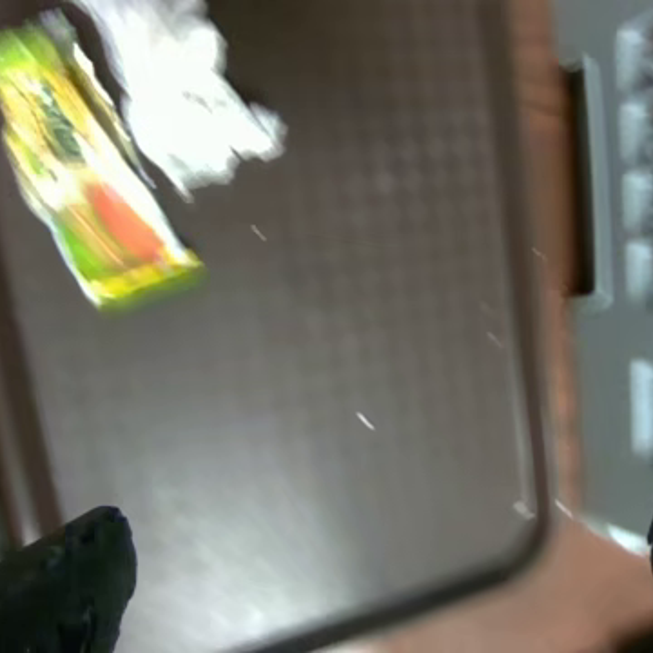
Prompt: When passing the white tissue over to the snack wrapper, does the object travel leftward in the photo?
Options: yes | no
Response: yes

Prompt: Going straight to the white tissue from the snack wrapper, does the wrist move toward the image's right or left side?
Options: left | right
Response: right

